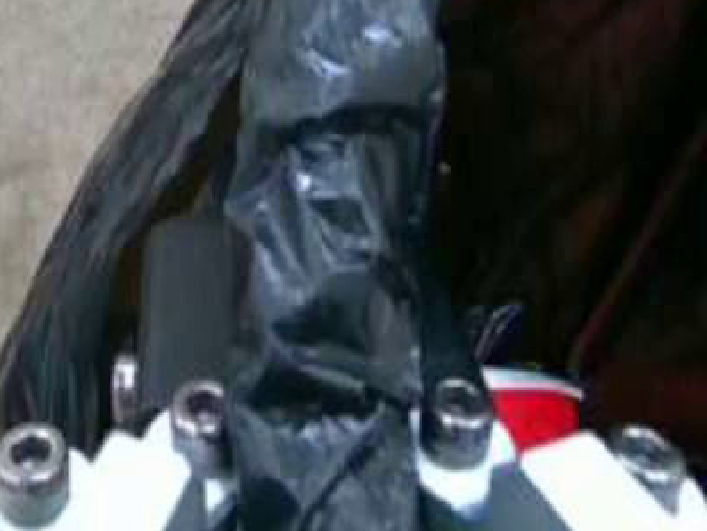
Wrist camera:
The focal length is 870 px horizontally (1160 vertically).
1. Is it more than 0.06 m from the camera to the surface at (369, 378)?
Yes.
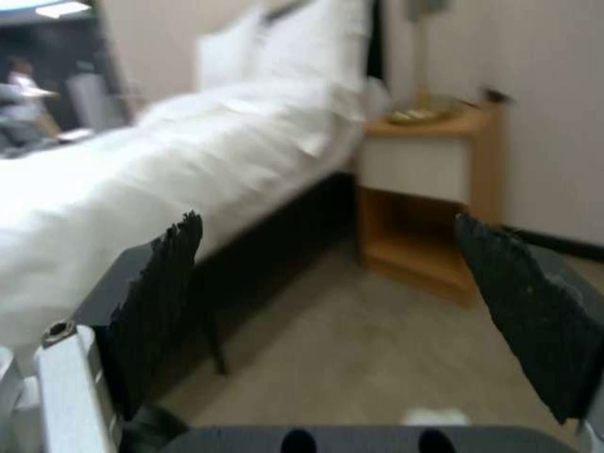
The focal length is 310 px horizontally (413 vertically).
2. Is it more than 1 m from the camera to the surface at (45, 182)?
No.
